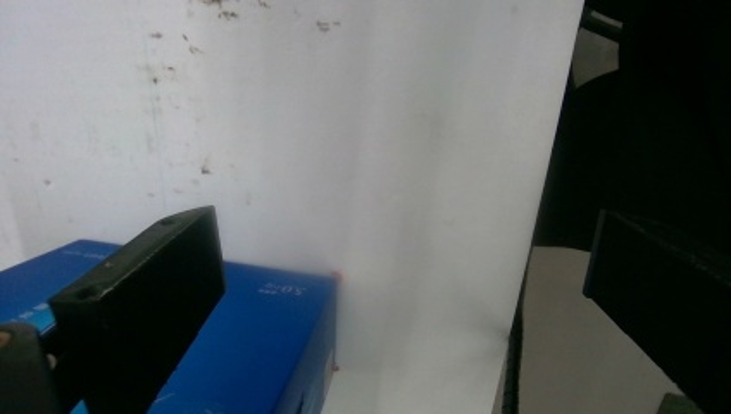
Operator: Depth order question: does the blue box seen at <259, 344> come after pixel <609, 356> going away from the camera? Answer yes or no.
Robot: No.
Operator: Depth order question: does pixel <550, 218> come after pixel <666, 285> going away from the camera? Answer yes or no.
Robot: Yes.
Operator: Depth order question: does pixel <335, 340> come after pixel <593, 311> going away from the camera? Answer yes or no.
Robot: No.
